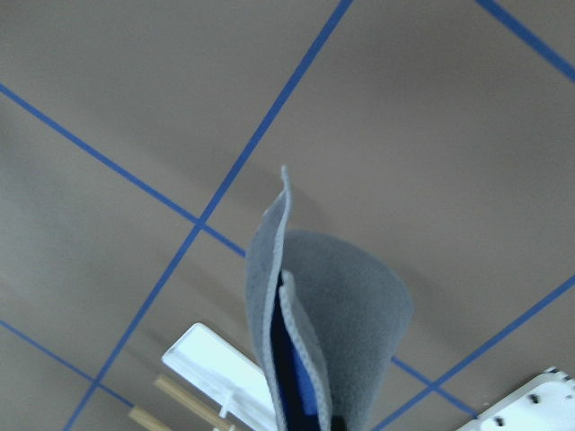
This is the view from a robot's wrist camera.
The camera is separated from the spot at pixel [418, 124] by 44.7 cm.
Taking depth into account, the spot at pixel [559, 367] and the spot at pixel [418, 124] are 36.9 cm apart.
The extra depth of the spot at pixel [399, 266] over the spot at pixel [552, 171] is 7.9 cm.
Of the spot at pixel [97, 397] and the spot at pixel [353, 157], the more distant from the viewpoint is the spot at pixel [97, 397].
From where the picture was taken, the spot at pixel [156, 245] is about 57.8 cm away.
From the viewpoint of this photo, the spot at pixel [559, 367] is 53.0 cm away.
